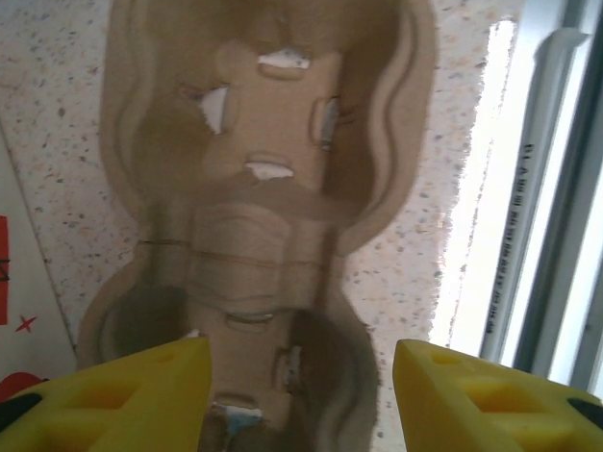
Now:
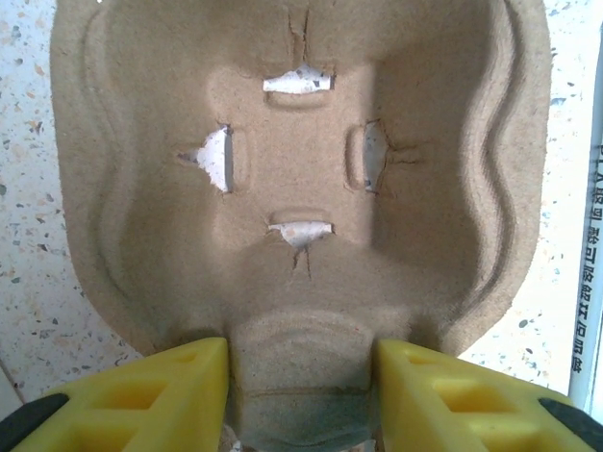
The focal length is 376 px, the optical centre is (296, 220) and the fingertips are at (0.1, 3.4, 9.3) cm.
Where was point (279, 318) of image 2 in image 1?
[228, 206]
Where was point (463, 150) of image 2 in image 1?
[370, 108]
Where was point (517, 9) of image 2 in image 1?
[417, 17]
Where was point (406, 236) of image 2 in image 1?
[341, 180]
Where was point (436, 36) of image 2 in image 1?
[374, 33]
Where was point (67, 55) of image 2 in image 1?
[121, 7]
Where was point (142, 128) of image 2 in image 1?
[161, 63]
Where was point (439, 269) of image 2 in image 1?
[352, 199]
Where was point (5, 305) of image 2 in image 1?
[48, 198]
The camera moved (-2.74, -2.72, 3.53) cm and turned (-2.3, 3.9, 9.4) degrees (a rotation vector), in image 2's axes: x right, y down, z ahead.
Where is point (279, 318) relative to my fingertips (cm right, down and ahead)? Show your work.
In image 1: (228, 206)
Lens distortion: small
With the camera's turn undone = (228, 206) rotated by (2.3, -3.9, -9.4) degrees = (199, 204)
Parallax in y = 204 - 318 = -114 px
Pixels from centre = 204 - 220 = -16 px
Depth = (focal length · move down - pixels from centre · move ahead) / parallax = (376 · (-2.72) - (-16) · 3.53) / (-114) = (-1022.72 - (-56.48)) / (-114) = -966.24 / (-114) = 8.5 cm
Right of the camera = (x - centre x) · depth / focal length = (279 - 296) · 8.5 / 376 = -0.4 cm
Down from the camera = (y - centre y) · depth / focal length = (318 - 220) · 8.5 / 376 = 2.2 cm
Offset = (right, down, depth) - fingertips = (-0.4, 2.2, 8.5) - (0.1, 3.4, 9.3) = (-0.5, -1.2, -0.8) cm
Between the fingers? maybe
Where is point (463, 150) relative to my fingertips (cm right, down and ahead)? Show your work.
In image 1: (370, 108)
Lens distortion: small
With the camera's turn undone = (370, 108) rotated by (2.3, -3.9, -9.4) degrees = (324, 84)
Parallax in x = 324 - 463 = -139 px
Pixels from centre = 324 - 296 = 28 px
Depth = (focal length · move right - pixels from centre · move ahead) / parallax = (376 · (-2.74) - 28 · 3.53) / (-139) = (-1030.24 - 98.84) / (-139) = -1129.08 / (-139) = 8.1 cm
Right of the camera = (x - centre x) · depth / focal length = (463 - 296) · 8.1 / 376 = 3.6 cm
Down from the camera = (y - centre y) · depth / focal length = (150 - 220) · 8.1 / 376 = -1.5 cm
Offset = (right, down, depth) - fingertips = (3.6, -1.5, 8.1) - (0.1, 3.4, 9.3) = (3.5, -4.9, -1.2) cm
Between the fingers? no
